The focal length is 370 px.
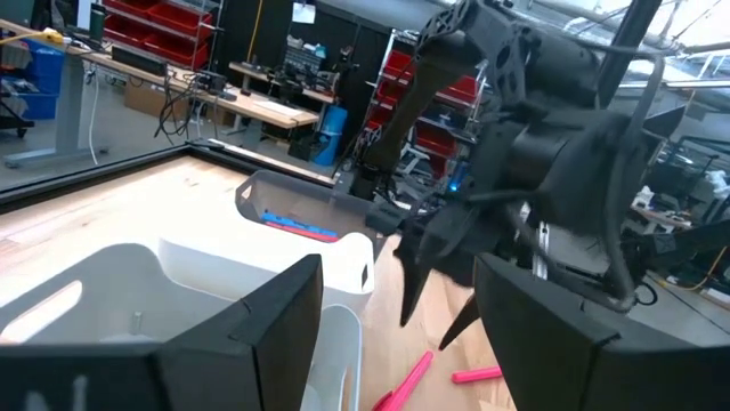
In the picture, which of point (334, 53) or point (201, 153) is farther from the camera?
point (334, 53)

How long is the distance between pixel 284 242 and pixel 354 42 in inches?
188.20

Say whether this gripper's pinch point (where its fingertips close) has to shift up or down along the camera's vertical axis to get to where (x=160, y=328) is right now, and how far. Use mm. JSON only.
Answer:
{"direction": "down", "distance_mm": 74}

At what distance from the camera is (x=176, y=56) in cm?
447.6

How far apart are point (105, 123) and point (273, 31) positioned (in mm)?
2397

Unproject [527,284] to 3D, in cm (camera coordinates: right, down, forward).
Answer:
(3.6, 1.7, 8.2)

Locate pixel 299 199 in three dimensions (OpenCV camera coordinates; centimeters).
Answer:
(-10.3, -1.5, 55.8)

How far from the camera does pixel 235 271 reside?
0.300m

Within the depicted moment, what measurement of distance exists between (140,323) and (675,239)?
0.928m

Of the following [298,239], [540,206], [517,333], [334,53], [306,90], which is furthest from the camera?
[334,53]

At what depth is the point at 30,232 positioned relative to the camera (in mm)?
373

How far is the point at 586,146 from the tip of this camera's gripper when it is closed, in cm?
16.8

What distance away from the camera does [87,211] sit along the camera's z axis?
0.444 meters

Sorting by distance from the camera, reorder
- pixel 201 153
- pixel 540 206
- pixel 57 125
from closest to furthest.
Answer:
pixel 540 206
pixel 201 153
pixel 57 125

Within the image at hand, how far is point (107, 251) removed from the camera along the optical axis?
0.249 m

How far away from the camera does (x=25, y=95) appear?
8.832 ft

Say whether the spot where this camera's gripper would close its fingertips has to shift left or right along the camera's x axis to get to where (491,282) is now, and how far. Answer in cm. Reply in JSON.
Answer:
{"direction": "right", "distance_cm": 2.1}

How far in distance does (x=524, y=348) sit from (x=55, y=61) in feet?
12.559

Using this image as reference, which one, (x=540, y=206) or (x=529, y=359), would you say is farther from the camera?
(x=540, y=206)

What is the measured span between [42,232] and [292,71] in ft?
15.729

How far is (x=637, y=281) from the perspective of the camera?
78.3cm

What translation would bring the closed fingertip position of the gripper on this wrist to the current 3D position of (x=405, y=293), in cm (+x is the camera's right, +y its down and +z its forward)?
(2.5, 6.1, 23.9)

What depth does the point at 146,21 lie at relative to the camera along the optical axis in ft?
14.289

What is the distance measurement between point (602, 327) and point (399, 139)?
2.071ft

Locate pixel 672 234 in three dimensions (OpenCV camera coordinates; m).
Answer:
(0.618, 0.052, 0.742)

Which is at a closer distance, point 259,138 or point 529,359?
point 529,359

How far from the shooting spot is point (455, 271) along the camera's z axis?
10.32 inches
